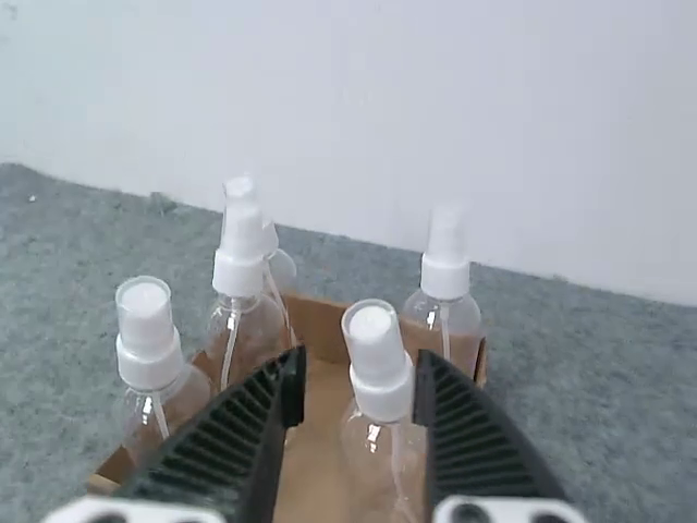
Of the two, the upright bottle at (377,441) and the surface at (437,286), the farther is the surface at (437,286).
